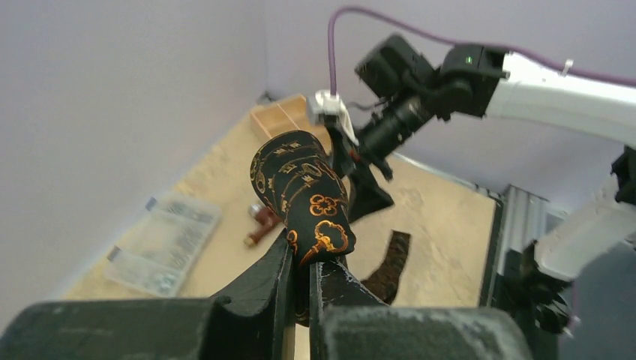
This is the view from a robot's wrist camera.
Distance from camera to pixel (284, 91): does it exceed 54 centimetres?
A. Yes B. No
A. Yes
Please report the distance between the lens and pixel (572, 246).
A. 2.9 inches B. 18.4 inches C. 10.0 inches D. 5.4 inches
B. 18.4 inches
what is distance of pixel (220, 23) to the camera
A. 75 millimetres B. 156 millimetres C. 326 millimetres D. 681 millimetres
D. 681 millimetres
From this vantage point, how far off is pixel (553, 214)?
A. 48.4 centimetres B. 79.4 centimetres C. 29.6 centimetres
B. 79.4 centimetres
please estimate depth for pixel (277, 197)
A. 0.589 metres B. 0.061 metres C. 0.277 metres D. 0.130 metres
D. 0.130 metres
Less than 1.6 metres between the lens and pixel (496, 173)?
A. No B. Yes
B. Yes
